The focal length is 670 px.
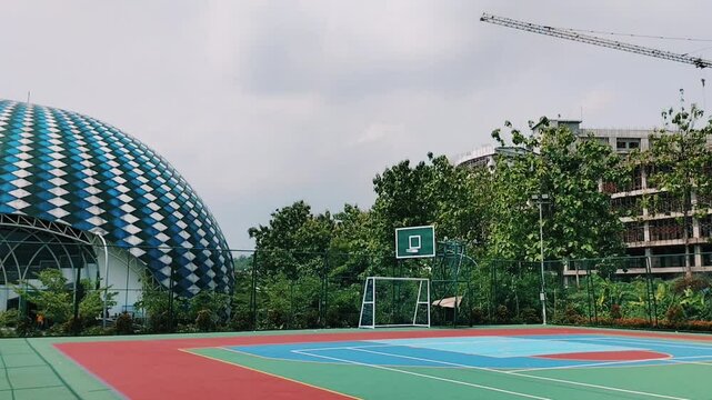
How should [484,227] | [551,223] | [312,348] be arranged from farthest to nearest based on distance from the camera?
[484,227] → [551,223] → [312,348]

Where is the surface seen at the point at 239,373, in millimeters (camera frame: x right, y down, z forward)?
(-2199, 3277, 12555)

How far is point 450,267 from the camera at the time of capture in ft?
107

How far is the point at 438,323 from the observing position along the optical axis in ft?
106

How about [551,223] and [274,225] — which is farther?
[274,225]

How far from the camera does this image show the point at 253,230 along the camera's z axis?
65.9 metres

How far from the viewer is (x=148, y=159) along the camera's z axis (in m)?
46.9

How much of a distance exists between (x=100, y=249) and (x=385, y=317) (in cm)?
1696

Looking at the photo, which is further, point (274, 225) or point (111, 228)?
point (274, 225)

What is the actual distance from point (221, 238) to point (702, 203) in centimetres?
3315

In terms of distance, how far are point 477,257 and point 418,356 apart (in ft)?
89.5

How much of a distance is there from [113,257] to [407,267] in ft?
55.4

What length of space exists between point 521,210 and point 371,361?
25916 millimetres

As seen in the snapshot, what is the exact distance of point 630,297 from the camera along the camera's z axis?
31672 millimetres

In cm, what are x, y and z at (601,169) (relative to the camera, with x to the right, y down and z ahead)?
(1437, -179, 3897)

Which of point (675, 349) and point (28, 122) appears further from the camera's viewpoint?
point (28, 122)

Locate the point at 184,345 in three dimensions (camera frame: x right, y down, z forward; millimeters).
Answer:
(-5214, 4418, 20297)

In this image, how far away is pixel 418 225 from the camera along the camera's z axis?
44250 millimetres

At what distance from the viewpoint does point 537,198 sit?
1548 inches

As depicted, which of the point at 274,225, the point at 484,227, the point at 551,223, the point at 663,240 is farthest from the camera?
the point at 663,240

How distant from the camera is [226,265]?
45.6 m

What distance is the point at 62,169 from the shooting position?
130 ft

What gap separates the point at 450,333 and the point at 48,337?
14.9 meters
